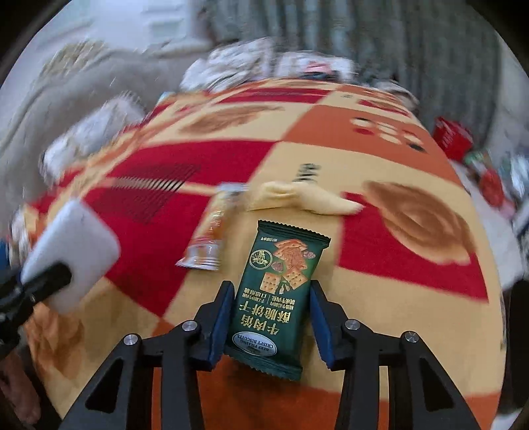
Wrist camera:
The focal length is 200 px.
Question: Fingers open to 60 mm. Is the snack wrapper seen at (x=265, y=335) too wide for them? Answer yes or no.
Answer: No

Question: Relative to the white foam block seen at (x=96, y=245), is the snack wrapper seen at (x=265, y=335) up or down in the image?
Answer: Down

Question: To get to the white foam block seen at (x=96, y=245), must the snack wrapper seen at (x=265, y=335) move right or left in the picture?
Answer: Left

